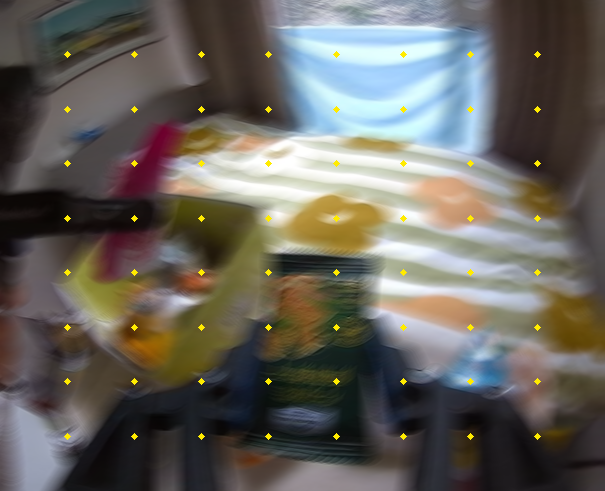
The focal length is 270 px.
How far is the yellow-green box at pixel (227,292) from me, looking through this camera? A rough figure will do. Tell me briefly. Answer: Roughly 12 inches.
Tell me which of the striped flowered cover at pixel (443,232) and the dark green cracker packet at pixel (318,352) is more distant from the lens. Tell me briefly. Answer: I think the striped flowered cover.
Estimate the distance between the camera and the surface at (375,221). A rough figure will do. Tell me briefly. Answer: Looks like 30 inches.
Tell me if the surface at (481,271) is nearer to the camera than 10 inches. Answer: no
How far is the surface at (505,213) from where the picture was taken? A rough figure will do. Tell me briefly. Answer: About 27 inches.
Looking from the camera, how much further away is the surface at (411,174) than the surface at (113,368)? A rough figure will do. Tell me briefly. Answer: I'd say 22 inches.
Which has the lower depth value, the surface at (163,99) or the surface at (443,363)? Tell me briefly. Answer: The surface at (443,363) is the nearer one.
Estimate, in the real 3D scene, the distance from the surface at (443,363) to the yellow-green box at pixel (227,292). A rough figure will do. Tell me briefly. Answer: That's roughly 11 inches.
